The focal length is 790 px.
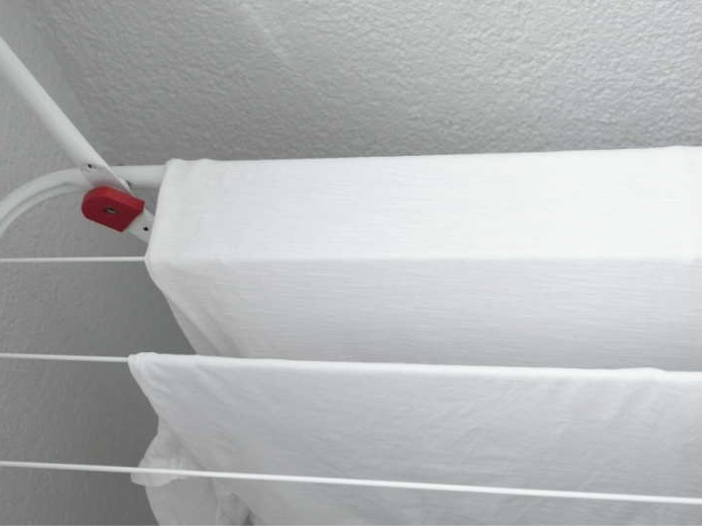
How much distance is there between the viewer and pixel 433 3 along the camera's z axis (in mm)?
839

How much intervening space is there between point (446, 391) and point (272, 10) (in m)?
0.48

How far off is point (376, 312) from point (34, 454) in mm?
527

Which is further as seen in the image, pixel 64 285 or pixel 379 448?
pixel 64 285

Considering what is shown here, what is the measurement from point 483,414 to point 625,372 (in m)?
0.12

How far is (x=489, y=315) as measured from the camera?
0.68 meters

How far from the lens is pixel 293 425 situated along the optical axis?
0.70 metres

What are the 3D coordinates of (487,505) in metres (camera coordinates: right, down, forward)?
(0.13, 0.24, 0.76)

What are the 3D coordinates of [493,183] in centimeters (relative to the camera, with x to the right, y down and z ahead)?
(12, -7, 68)

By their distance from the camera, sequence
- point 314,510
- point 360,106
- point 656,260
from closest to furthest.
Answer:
point 656,260 → point 314,510 → point 360,106

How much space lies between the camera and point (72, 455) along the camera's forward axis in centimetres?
104

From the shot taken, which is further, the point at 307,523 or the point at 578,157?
the point at 307,523

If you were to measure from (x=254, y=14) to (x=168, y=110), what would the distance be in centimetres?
20

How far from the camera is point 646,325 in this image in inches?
26.2

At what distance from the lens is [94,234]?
111 centimetres

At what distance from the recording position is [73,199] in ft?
3.50

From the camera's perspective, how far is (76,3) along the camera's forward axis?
0.91 m

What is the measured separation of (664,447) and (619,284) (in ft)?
0.45

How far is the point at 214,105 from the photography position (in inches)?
39.1

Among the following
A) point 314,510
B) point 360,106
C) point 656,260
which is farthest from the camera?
point 360,106

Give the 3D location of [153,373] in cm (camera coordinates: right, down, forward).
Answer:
(-17, 9, 67)

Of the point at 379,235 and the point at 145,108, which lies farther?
the point at 145,108

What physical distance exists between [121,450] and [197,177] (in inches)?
23.0
